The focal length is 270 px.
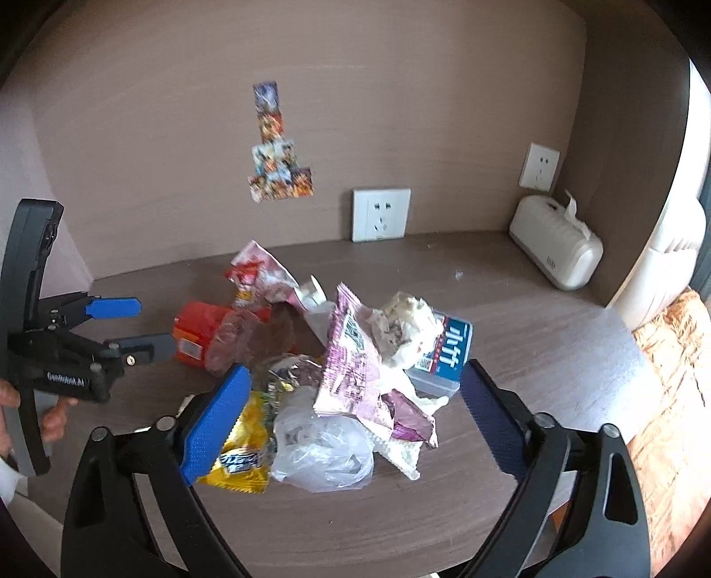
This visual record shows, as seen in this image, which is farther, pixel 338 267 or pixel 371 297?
pixel 338 267

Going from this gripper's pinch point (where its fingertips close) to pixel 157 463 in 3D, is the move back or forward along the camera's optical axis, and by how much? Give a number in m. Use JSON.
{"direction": "back", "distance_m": 0.083}

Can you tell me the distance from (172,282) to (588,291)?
692mm

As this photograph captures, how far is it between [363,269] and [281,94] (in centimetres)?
25.4

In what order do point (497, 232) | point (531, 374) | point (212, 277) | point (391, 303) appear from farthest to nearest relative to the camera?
1. point (497, 232)
2. point (212, 277)
3. point (531, 374)
4. point (391, 303)

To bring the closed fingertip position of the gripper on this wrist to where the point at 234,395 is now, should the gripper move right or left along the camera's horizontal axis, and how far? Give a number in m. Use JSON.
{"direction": "left", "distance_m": 0.048}

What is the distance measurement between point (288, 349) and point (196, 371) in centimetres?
10.7

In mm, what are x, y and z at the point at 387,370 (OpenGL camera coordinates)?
(26, -63, -214)

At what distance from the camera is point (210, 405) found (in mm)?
77

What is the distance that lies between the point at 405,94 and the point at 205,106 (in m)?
0.246

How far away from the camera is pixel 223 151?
0.922 ft

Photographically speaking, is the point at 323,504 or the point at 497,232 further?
the point at 497,232

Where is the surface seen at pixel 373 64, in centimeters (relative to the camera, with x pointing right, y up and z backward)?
(2.2, 27.0, -23.9)

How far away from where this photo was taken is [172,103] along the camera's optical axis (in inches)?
8.38

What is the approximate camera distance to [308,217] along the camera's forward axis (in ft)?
1.248

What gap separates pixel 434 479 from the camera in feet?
0.607

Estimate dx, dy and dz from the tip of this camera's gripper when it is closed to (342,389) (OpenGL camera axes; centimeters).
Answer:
(-0.9, -2.3, -3.3)

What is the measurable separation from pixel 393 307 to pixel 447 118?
0.275 m

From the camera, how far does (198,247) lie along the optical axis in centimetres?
36.9

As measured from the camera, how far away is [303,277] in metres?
0.358

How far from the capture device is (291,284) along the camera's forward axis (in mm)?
337

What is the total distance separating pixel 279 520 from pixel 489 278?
39.0 cm

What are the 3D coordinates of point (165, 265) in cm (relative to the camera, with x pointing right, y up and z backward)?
(-31.2, 4.4, -36.9)

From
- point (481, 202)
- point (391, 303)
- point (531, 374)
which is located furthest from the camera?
point (481, 202)

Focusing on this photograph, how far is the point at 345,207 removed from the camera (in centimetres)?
38.0

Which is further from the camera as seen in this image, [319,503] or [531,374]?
[531,374]

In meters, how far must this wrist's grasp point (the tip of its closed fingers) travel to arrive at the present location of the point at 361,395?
0.046
